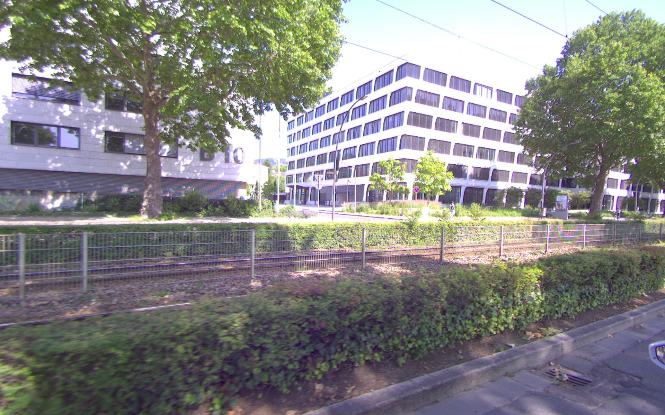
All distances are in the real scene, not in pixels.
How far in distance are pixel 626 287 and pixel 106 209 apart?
24.0m

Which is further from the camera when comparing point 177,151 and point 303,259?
point 177,151

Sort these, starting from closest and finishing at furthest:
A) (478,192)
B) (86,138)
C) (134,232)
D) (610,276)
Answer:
1. (610,276)
2. (134,232)
3. (86,138)
4. (478,192)

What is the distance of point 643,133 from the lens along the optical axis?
36.9 m

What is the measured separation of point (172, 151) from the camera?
29.6m

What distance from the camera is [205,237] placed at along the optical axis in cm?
894

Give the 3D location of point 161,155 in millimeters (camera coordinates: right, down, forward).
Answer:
(-14716, -4429, 28998)

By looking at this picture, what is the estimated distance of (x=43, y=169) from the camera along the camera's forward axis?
84.3 feet

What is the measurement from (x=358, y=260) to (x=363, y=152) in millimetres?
54767

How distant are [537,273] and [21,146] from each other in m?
32.6

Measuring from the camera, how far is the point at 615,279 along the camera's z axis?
17.4 feet

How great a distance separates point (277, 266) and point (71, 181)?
2763 cm

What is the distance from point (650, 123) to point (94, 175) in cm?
5260

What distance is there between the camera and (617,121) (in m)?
37.2

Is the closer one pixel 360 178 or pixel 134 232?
pixel 134 232

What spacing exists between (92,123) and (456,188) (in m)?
51.5

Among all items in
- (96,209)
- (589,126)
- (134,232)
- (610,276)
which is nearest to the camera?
(610,276)

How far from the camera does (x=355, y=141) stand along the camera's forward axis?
63.0m

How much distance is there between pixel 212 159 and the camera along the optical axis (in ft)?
102

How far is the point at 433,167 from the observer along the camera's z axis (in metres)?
39.3

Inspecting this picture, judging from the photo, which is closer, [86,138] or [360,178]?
[86,138]

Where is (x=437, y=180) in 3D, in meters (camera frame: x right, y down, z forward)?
(12.88, -3.58, 42.87)

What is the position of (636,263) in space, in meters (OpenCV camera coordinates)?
(5.21, 0.88, 5.89)
